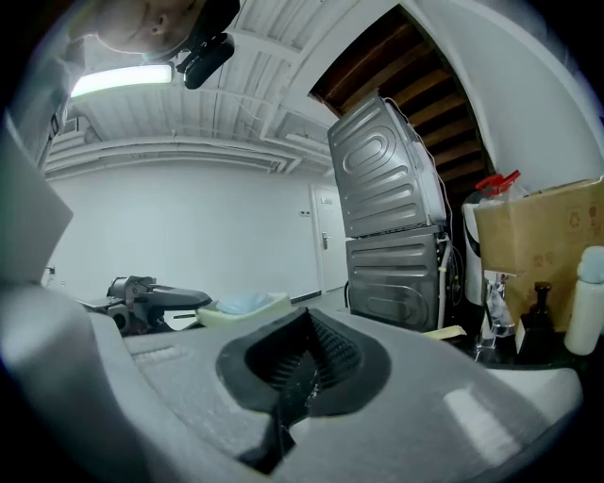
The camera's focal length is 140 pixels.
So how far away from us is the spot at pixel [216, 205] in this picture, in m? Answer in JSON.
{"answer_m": 1.914}
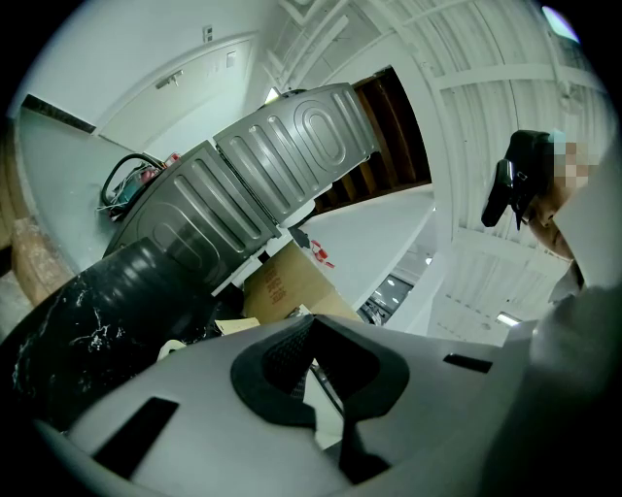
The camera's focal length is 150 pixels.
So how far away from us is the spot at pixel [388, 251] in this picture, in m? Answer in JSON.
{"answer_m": 1.322}
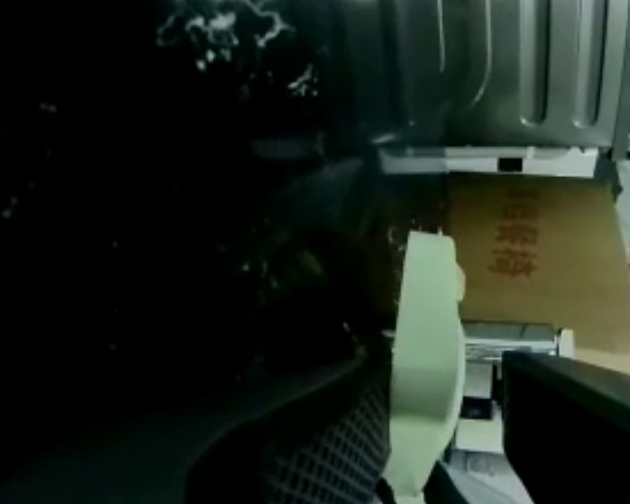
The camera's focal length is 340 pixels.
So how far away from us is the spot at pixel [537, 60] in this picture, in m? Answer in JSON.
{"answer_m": 0.427}
